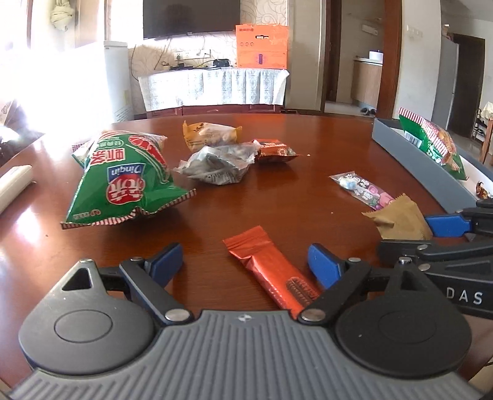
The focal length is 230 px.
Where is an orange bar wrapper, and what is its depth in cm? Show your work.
Pixel: (271, 267)
Edges: (257, 281), (284, 256)
Span in pixels = √((284 - 257)² + (281 - 256)²) = 37 px
Physical span ≈ 2.4 cm
Distance from the camera = focal length · physical span / span in pixels = 230 · 2.4 / 37 = 14.9 cm
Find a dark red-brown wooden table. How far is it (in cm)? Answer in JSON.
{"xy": [277, 202], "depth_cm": 22.8}
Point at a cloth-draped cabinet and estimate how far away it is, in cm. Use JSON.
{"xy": [215, 87], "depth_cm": 176.0}
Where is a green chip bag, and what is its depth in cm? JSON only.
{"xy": [123, 175], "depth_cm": 16.4}
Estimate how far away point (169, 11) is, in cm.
157.3
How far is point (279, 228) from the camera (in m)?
0.193
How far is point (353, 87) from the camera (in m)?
3.235
